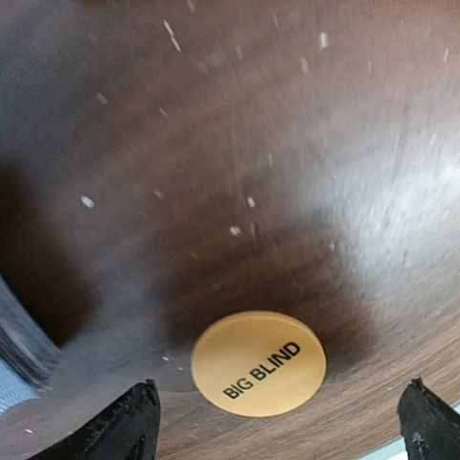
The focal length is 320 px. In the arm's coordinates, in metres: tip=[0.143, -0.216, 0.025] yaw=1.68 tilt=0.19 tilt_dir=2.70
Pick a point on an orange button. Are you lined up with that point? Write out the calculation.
Orange button: at (258, 361)
Where the gripper would land: (275, 373)
Gap right in the image ≈ -0.006 m
Gap up in the image ≈ 0.006 m
Image right, in the arm's axes = (cos(yaw), sin(yaw)) = (cos(1.68), sin(1.68)) = (-0.109, 0.994)
Image up, in the arm's axes = (-sin(yaw), cos(yaw)) = (-0.994, -0.109)
Move = gap right × image right + gap up × image up = -0.006 × (-0.109, 0.994) + 0.006 × (-0.994, -0.109) = (-0.005, -0.007) m
Target = tip + move = (0.143, -0.216) + (-0.005, -0.007) = (0.138, -0.223) m
Distance to move = √((-0.005)² + (-0.007)²) = 0.009 m
Lined up (within 0.02 m)? 0.009 < 0.02, so yes
